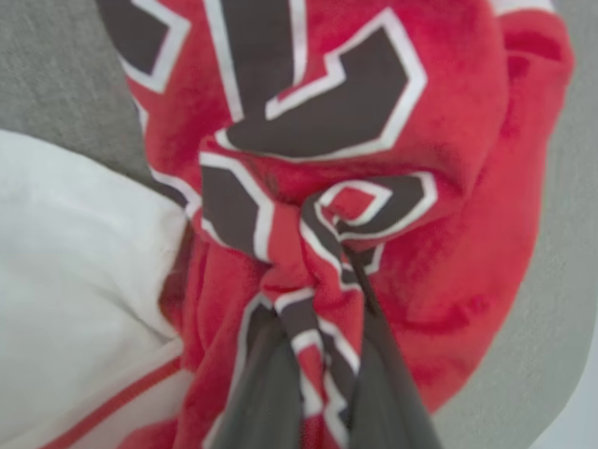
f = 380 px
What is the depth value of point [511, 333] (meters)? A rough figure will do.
0.24 m
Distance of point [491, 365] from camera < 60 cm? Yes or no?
Yes
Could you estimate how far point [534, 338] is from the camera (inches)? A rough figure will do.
10 in
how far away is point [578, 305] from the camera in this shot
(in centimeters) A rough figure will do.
29 cm
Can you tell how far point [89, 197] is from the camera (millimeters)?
110 mm
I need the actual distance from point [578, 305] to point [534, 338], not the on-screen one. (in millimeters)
68 mm
